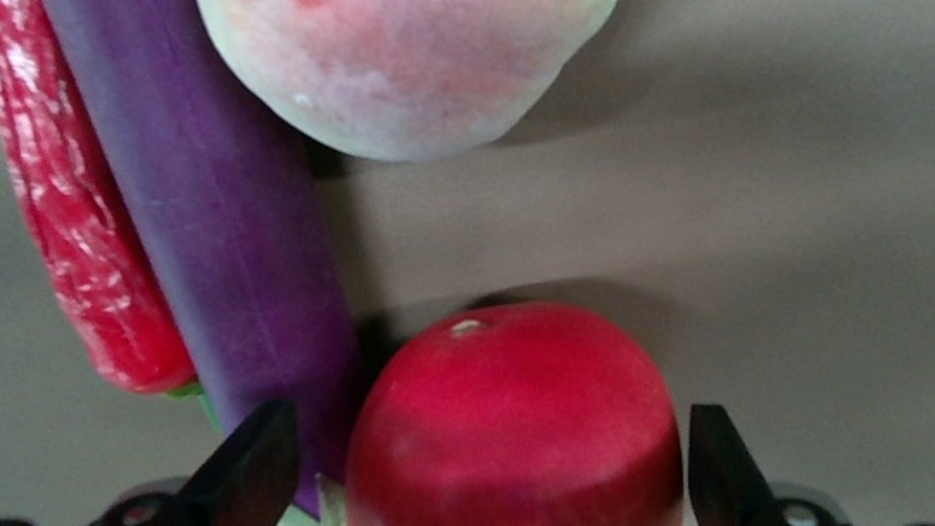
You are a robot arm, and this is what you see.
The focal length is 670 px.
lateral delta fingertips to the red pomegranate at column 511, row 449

Right: 0.5 cm.

